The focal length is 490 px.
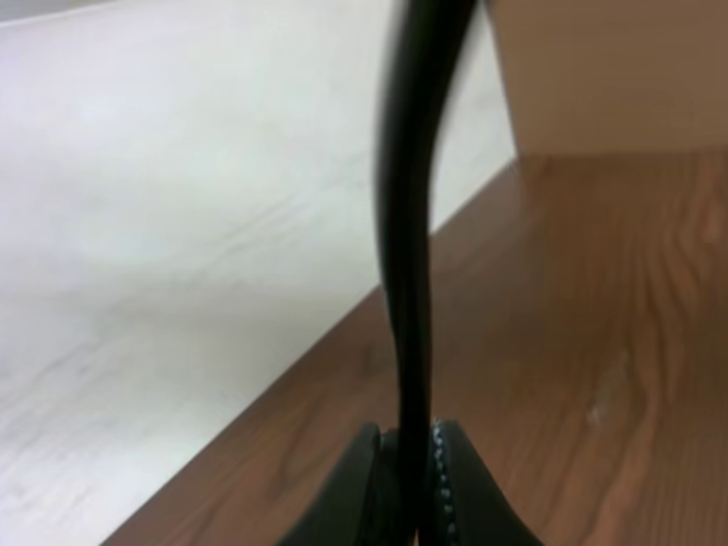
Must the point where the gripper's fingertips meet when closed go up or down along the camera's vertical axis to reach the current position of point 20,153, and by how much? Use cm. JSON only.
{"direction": "up", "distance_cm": 11.3}

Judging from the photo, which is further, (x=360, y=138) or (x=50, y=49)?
(x=360, y=138)

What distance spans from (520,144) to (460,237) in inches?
11.57

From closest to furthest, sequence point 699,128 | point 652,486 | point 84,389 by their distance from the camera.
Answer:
point 652,486 → point 84,389 → point 699,128

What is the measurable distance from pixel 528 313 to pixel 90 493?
410mm

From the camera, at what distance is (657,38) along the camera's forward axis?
2.125 ft

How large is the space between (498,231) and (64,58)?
0.502 metres

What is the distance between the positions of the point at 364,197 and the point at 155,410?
31.5 centimetres

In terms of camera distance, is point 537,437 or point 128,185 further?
point 128,185

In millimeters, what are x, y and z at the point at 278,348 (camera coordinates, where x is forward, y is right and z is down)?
(522, -87, 78)

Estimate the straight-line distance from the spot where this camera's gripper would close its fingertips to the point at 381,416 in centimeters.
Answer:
34.5

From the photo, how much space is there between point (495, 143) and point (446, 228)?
0.687ft

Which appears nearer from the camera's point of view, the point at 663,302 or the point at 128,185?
the point at 128,185

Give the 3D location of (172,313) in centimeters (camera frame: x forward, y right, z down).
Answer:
(43.5, -16.2, 3.4)

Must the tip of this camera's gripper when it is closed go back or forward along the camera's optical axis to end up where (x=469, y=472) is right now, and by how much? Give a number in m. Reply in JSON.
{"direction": "back", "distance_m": 0.024}

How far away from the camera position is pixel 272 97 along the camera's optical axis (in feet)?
1.593

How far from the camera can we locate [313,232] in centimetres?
54.0

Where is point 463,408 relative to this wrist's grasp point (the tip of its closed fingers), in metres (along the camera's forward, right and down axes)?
(0.312, 0.076, 0.080)

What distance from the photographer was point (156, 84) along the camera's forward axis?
1.337 ft

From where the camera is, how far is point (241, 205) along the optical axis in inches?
18.62

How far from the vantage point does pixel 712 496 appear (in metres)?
0.278

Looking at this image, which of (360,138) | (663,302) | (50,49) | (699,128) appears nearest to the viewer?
(50,49)

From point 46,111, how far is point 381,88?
354mm

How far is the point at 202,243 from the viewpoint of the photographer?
0.449m

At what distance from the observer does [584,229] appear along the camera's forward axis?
59.6 centimetres

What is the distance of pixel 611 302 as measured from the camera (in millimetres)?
460

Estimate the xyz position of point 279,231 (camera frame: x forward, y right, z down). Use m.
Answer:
(0.508, -0.083, -0.042)
